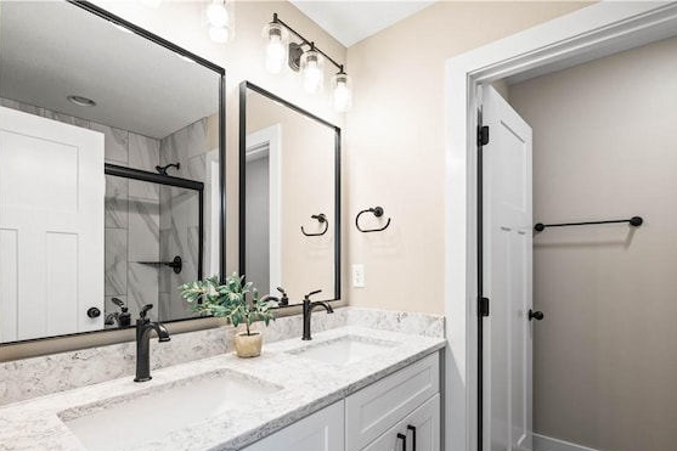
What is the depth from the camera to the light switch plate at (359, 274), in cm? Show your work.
Edges: (358, 263), (358, 288)
Real size across the line of sight ≈ 13.1 cm
Size in pixels = 288 − 263 = 25 px
Focal length ≈ 370 px
Distance = focal length × real size ÷ size in pixels = 370 × 13.1 ÷ 25 = 193.9 cm
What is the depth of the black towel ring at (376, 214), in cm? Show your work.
Edges: (354, 220), (391, 220)
Real size across the line of sight ≈ 18.9 cm
Size in pixels = 391 − 354 = 37 px
Distance = focal length × real size ÷ size in pixels = 370 × 18.9 ÷ 37 = 189.0 cm
